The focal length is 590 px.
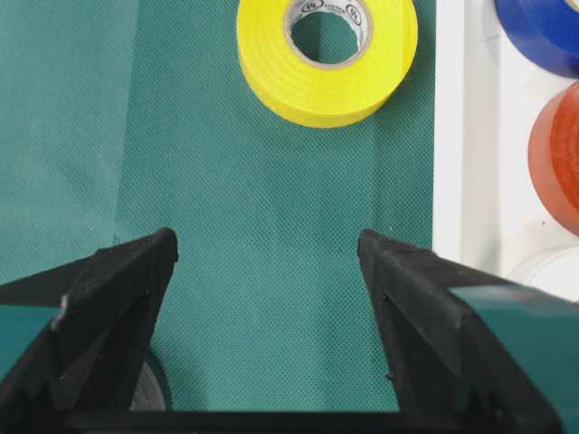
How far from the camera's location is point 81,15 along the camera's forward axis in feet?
0.833

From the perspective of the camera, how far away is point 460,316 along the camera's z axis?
0.093 metres

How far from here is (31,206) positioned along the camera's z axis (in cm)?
24.3

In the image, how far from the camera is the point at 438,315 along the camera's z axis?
0.102 m

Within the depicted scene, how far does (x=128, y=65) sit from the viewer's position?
0.828ft

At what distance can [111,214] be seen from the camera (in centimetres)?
24.4

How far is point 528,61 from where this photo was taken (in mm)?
257

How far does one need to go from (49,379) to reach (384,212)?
0.593 feet

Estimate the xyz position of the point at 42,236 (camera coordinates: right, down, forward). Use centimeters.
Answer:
(-10.0, 0.5, 24.2)

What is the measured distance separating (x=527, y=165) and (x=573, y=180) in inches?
0.98

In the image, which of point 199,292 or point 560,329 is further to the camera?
point 199,292

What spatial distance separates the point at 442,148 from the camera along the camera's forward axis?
21.0 cm

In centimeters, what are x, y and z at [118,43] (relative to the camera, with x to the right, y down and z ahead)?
(-7.2, -7.8, 25.3)

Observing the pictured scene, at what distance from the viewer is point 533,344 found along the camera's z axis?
81mm

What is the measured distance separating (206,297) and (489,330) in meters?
0.170

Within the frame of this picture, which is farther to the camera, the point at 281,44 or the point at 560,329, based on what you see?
the point at 281,44

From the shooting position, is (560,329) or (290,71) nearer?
(560,329)

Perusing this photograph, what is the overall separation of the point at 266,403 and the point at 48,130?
0.145 metres

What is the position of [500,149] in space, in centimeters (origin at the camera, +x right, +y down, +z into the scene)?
(9.2, -3.2, 25.2)

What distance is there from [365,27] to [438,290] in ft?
0.551

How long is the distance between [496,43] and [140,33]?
0.509 ft
